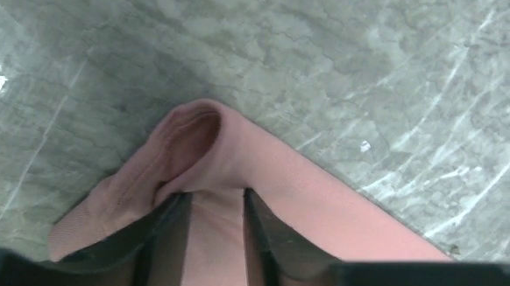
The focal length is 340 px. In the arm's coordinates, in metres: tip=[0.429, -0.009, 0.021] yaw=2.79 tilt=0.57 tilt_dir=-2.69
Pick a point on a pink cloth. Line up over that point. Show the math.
Pink cloth: at (205, 149)
Where the gripper would land: (212, 191)
Offset right in the image ≈ -0.003 m
Offset up in the image ≈ 0.021 m
Image right, in the arm's axes = (cos(yaw), sin(yaw)) = (cos(2.79), sin(2.79)) = (-0.939, 0.344)
Image up, in the arm's axes = (-sin(yaw), cos(yaw)) = (-0.344, -0.939)
Move = offset right × image right + offset up × image up = -0.003 × (-0.939, 0.344) + 0.021 × (-0.344, -0.939) = (-0.004, -0.021) m
Goal = tip + move = (0.429, -0.009) + (-0.004, -0.021) = (0.425, -0.030) m
Distance to move = √((-0.004)² + (-0.021)²) = 0.021 m
Lined up already (within 0.02 m)? 0.021 ≥ 0.02, so no
